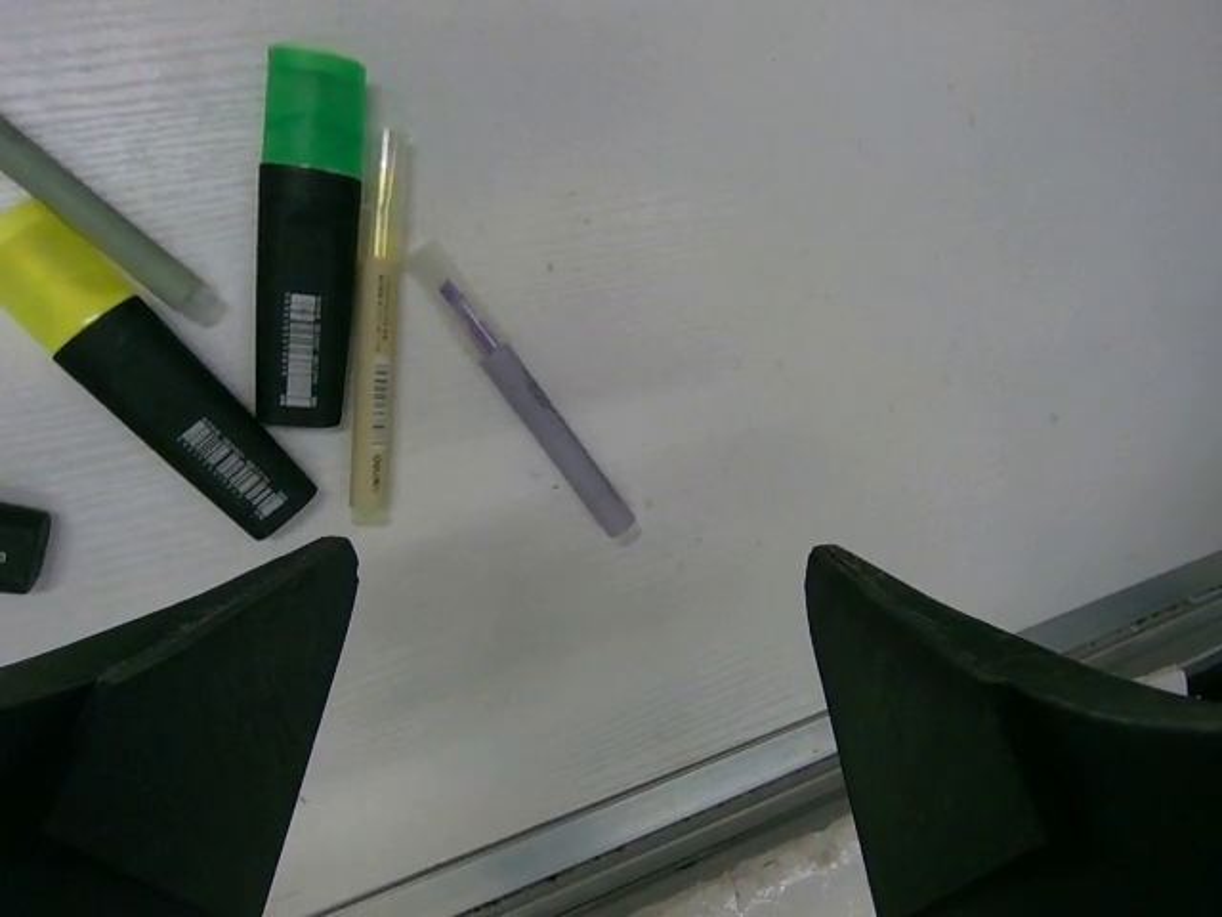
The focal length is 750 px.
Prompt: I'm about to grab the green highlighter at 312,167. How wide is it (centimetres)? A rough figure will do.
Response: It measures about 3 centimetres.

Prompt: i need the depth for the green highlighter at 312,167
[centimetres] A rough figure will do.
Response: I'd estimate 21 centimetres.

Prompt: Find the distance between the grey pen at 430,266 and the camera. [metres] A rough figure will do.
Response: The depth is 0.23 metres.

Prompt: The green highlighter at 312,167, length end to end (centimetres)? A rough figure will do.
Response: around 10 centimetres

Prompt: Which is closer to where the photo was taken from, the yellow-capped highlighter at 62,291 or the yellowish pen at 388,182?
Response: Pretty sure it's the yellow-capped highlighter.

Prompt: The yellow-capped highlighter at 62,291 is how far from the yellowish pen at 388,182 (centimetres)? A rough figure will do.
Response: Roughly 9 centimetres.

